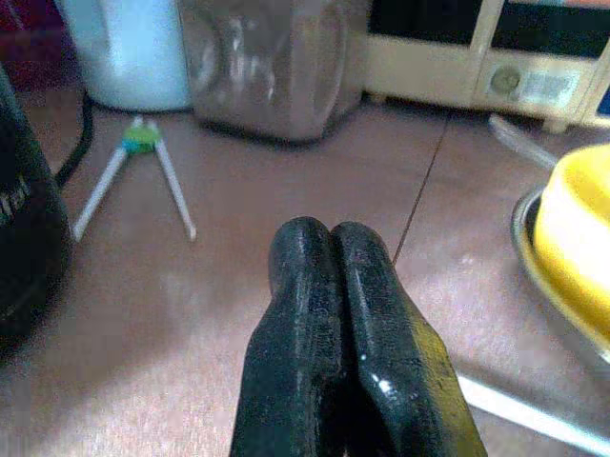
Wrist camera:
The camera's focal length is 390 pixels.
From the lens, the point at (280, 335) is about 0.061 m away.
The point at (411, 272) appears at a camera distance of 0.182 m.
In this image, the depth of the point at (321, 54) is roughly 0.240 m.
